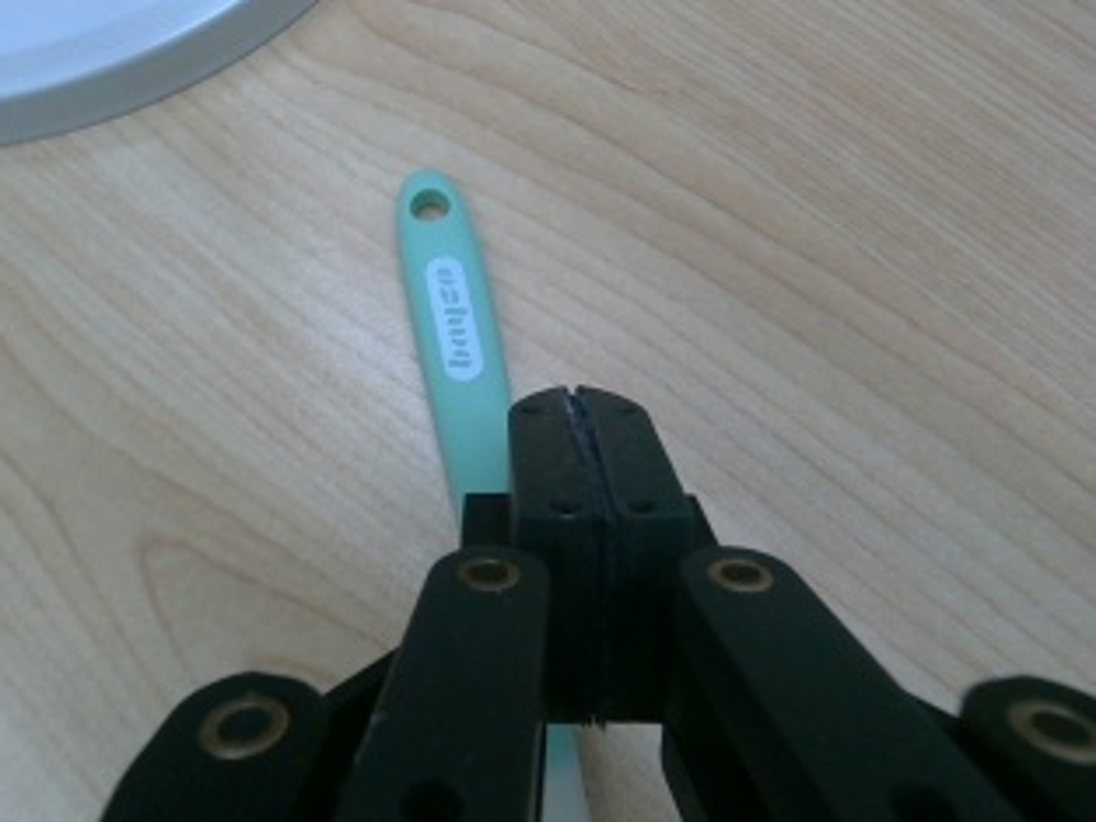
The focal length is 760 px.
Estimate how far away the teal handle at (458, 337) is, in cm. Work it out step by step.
True span ~ 1.4 cm
Opposite edges: (417, 346), (496, 330)
Span in pixels = sqrt((496 - 417)**2 + (346 - 330)**2) = 81 px
Depth = focal length * true span / span in pixels = 760 * 1.4 / 81 = 13.1 cm
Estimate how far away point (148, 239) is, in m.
0.146
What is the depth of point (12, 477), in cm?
13.1
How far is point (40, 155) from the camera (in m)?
0.151
